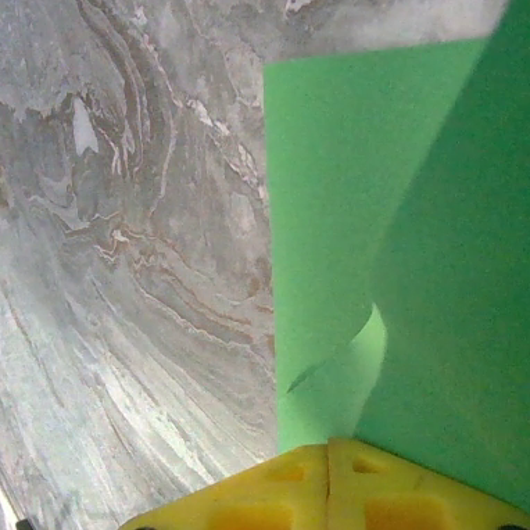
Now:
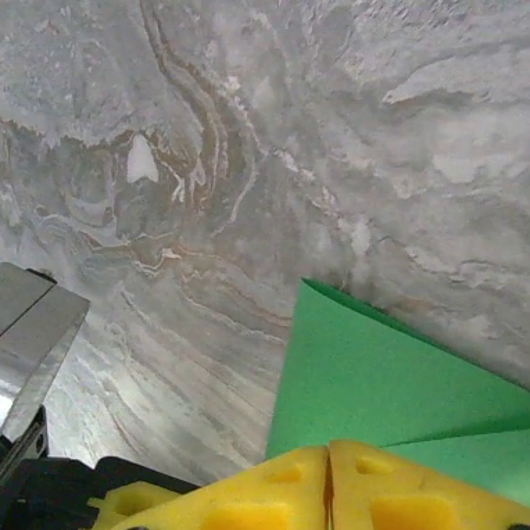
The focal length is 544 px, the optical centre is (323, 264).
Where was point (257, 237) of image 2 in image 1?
[186, 215]
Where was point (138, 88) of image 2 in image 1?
[68, 41]
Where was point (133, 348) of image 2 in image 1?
[109, 342]
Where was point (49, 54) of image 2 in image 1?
[2, 16]
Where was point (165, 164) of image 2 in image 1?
[101, 130]
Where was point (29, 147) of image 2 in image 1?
[7, 124]
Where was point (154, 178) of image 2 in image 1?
[95, 148]
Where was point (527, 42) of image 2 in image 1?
out of view
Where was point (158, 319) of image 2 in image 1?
[122, 311]
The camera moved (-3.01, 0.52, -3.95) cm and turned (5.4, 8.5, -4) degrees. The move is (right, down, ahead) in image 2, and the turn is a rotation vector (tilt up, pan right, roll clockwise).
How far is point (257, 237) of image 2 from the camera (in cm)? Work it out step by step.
In image 1: (186, 215)
Lens distortion: small
Without the rotation = (186, 215) rotated by (-5.4, -8.5, 4) degrees = (99, 253)
Shift in x = 99 - 257 = -158 px
Pixels from centre = 99 - 323 = -224 px
Depth = (focal length × move right - pixels from centre × move ahead) / shift = (544 × (-3.01) - (-224) × (-3.95)) / (-158) = (-1637.44 - 884.8) / (-158) = -2522.24 / (-158) = 16.0 cm
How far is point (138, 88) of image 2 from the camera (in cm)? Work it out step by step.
In image 1: (68, 41)
Lens distortion: small
Without the rotation = (68, 41) rotated by (-5.4, -8.5, 4) degrees = (-11, 63)
Shift in x = -11 - 138 = -149 px
Pixels from centre = -11 - 323 = -334 px
Depth = (focal length × move right - pixels from centre × move ahead) / shift = (544 × (-3.01) - (-334) × (-3.95)) / (-149) = (-1637.44 - 1319.3) / (-149) = -2956.74 / (-149) = 19.8 cm
